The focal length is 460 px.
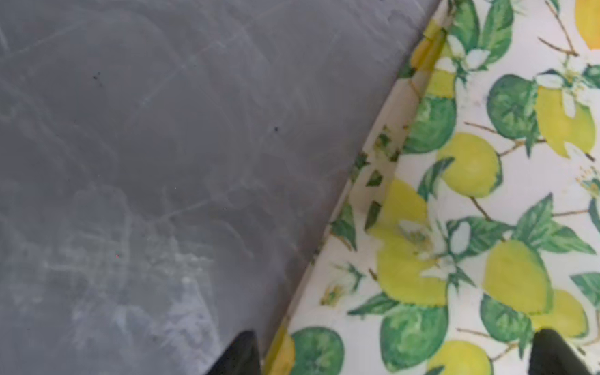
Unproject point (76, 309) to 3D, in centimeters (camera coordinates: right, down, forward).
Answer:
(-6.0, 3.0, 15.5)

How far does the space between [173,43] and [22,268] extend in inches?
2.81

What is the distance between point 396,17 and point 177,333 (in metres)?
0.112

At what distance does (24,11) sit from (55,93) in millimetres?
23

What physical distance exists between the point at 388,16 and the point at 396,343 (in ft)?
0.317

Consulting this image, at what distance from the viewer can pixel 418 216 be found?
0.446 feet

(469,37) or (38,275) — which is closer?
(469,37)

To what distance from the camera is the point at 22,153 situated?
15.0cm

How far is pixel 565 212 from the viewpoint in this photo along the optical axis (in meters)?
0.132

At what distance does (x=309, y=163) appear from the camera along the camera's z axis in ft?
0.491

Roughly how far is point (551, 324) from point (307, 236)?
79mm

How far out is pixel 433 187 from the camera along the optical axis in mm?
133

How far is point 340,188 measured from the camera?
0.151 metres

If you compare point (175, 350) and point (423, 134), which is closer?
point (423, 134)

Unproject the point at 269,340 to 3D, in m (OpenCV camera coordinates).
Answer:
(-0.007, 0.042, 0.157)

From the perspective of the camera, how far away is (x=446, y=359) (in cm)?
14.8

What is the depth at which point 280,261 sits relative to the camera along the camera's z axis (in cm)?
15.3

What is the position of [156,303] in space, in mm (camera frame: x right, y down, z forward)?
(-39, 30, 155)

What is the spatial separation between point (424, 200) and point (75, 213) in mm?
100

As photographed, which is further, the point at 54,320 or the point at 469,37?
the point at 54,320

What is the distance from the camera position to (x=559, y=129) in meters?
0.131
